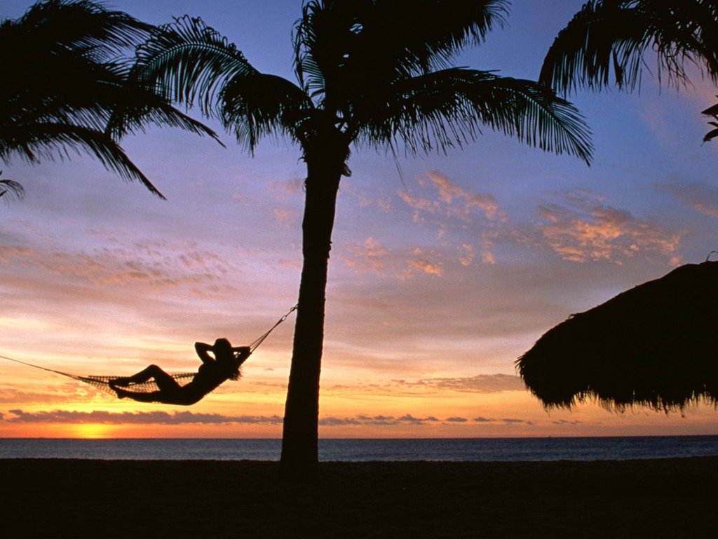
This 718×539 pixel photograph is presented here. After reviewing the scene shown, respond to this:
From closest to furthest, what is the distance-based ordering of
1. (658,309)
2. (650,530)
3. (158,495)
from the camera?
1. (650,530)
2. (158,495)
3. (658,309)

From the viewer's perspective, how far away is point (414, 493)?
751cm

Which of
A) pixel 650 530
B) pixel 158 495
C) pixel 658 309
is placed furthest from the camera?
pixel 658 309

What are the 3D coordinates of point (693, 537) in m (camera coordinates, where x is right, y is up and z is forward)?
(2.29, -1.84, 4.61)

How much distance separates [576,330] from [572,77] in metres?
3.28

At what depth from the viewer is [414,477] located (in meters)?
9.53

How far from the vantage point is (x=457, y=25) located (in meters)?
8.99

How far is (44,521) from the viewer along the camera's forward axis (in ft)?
16.9

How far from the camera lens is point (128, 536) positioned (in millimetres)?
4614

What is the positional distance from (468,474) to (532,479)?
111 cm

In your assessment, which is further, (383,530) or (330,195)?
(330,195)

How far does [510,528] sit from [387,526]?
95 centimetres

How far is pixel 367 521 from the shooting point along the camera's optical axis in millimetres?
5504

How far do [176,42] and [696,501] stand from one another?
7.84 metres

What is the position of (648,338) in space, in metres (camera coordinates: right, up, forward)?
(3.44, -0.82, 7.99)

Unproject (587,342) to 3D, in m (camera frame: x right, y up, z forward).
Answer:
(2.96, -0.94, 8.71)

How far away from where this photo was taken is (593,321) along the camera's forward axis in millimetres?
8826

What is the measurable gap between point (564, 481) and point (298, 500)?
4.74 metres

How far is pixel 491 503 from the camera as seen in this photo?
262 inches

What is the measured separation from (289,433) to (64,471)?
139 inches

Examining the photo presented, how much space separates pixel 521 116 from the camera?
8345 millimetres

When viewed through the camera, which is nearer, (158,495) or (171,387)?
(158,495)

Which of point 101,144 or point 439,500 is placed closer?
point 439,500
